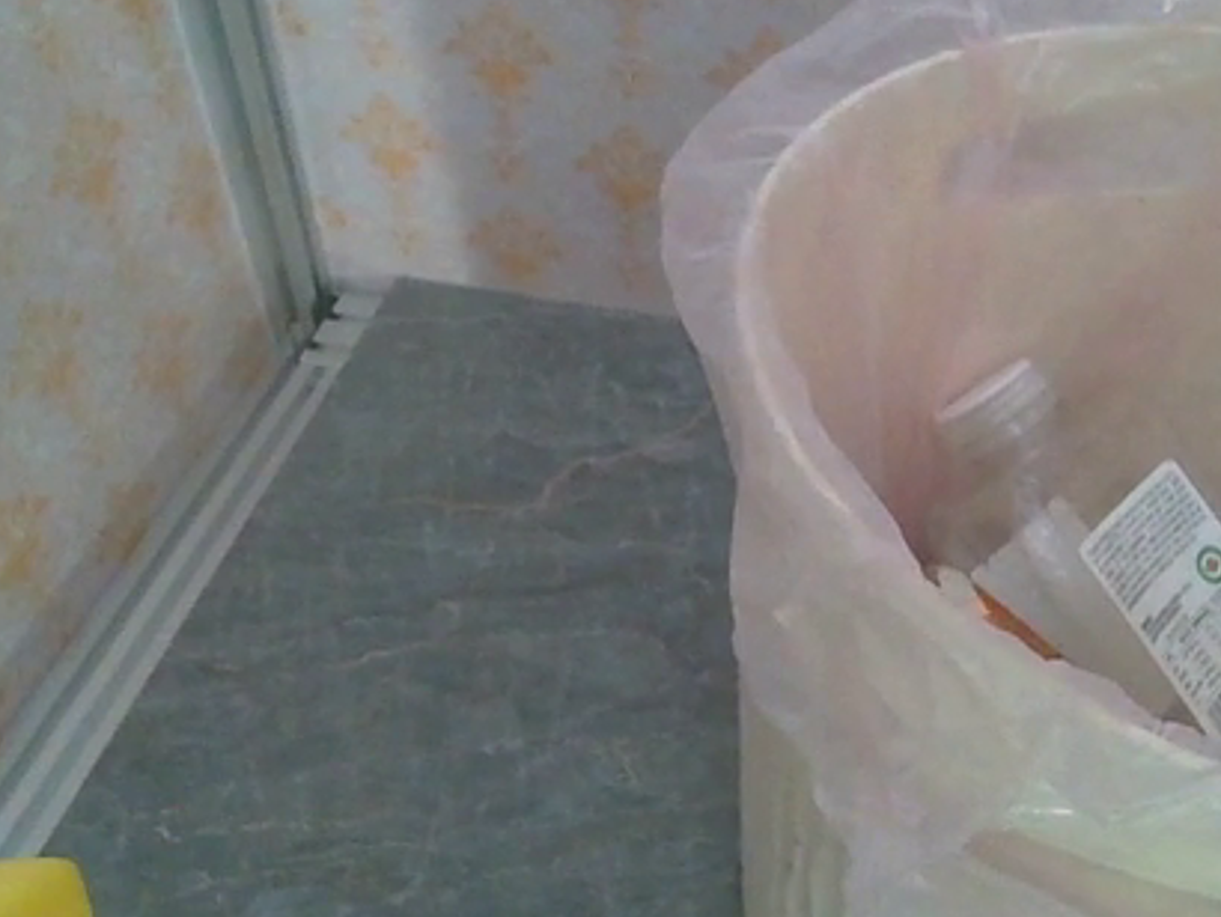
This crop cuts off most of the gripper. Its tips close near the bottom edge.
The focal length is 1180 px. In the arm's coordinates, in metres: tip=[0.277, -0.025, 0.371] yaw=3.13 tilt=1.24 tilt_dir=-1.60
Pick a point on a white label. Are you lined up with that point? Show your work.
White label: at (1180, 579)
Spot straight below the gripper: below the image
Gap right in the image ≈ 0.180 m
Gap up in the image ≈ 0.203 m
Image right, in the arm's axes = (cos(yaw), sin(yaw)) = (cos(3.13), sin(3.13)) = (-1.000, 0.012)
Image up, in the arm's axes = (-sin(yaw), cos(yaw)) = (-0.012, -1.000)
Move = gap right × image right + gap up × image up = 0.180 × (-1.000, 0.012) + 0.203 × (-0.012, -1.000) = (-0.182, -0.201) m
New position = tip + move = (0.277, -0.025) + (-0.182, -0.201) = (0.095, -0.226) m
Length of the move = √((-0.182)² + (-0.201)²) = 0.271 m
Lined up (within 0.02 m)? 0.271 ≥ 0.02, so no
